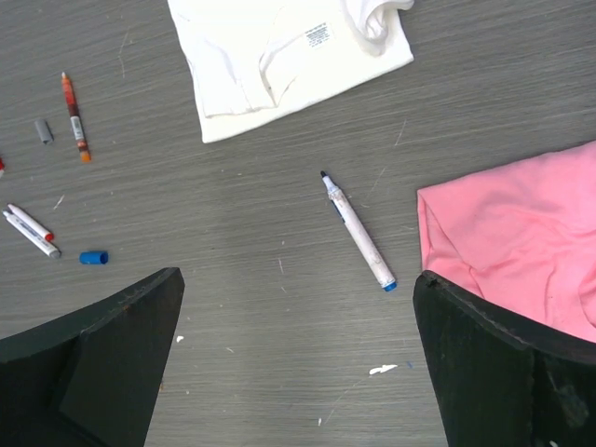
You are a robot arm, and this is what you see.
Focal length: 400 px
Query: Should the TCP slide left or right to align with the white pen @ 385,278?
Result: right
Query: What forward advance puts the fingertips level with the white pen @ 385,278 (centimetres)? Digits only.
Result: 13.4
